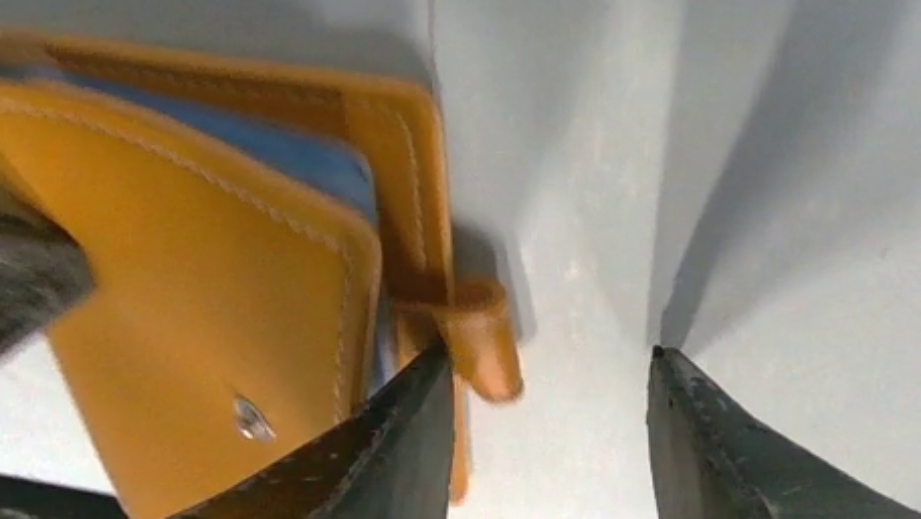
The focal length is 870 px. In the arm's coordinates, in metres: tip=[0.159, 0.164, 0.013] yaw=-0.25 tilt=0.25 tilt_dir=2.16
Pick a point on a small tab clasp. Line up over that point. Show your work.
Small tab clasp: at (479, 334)
Going straight down, the gripper lands at: (554, 347)
Error right in the picture ≈ -0.010 m
Error up in the picture ≈ 0.014 m
Picture right, in the arm's axes = (cos(yaw), sin(yaw)) = (cos(-0.25), sin(-0.25)) = (0.969, -0.247)
Picture up, in the arm's axes = (-sin(yaw), cos(yaw)) = (0.247, 0.969)
Move = error right × picture right + error up × picture up = -0.010 × (0.969, -0.247) + 0.014 × (0.247, 0.969) = (-0.006, 0.016) m
Goal = tip + move = (0.159, 0.164) + (-0.006, 0.016) = (0.153, 0.180) m
Distance to move = √((-0.006)² + 0.016²) = 0.017 m
Lined up to begin with (within 0.02 m)? 0.017 < 0.02, so yes
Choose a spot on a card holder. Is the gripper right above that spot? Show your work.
Card holder: at (194, 283)
Going straight down, the gripper lands at: (554, 347)
Error right in the picture ≈ -0.049 m
Error up in the picture ≈ 0.027 m
Picture right, in the arm's axes = (cos(yaw), sin(yaw)) = (cos(-0.25), sin(-0.25)) = (0.969, -0.247)
Picture up, in the arm's axes = (-sin(yaw), cos(yaw)) = (0.247, 0.969)
Move = error right × picture right + error up × picture up = -0.049 × (0.969, -0.247) + 0.027 × (0.247, 0.969) = (-0.041, 0.038) m
Goal = tip + move = (0.159, 0.164) + (-0.041, 0.038) = (0.118, 0.202) m
Distance to move = √((-0.041)² + 0.038²) = 0.056 m
Lined up (within 0.02 m)? 0.056 ≥ 0.02, so no
